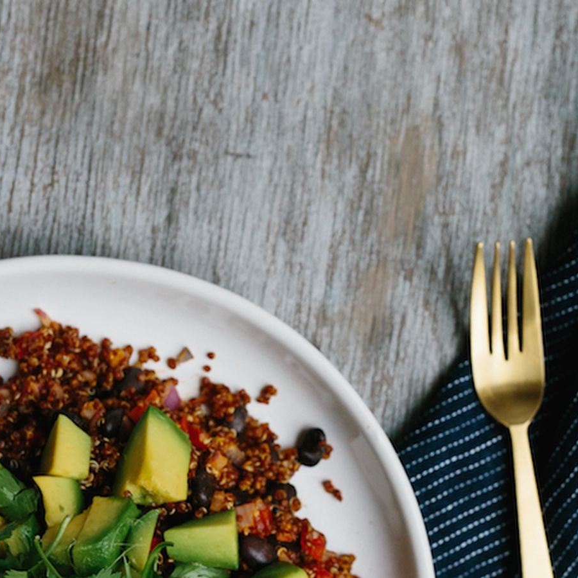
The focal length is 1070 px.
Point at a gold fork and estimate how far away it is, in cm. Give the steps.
Location: (512, 386)
Opposite edges: (497, 245), (534, 575)
Apparent size = sqrt((534 - 497)^2 + (575 - 245)^2) = 332 px
Physical size ≈ 11.6 cm
Distance from the camera = focal length * physical size / apparent size = 1070 * 11.6 / 332 = 37.4 cm
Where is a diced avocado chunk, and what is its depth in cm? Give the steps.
Location: (154, 461)
Opposite edges: (148, 504), (162, 411)
Apparent size = sqrt((162 - 148)^2 + (504 - 411)^2) = 94 px
Physical size ≈ 3.0 cm
Distance from the camera = focal length * physical size / apparent size = 1070 * 3.0 / 94 = 34.1 cm
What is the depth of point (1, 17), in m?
0.381
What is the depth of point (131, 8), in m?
0.385
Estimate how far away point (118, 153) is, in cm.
38.2
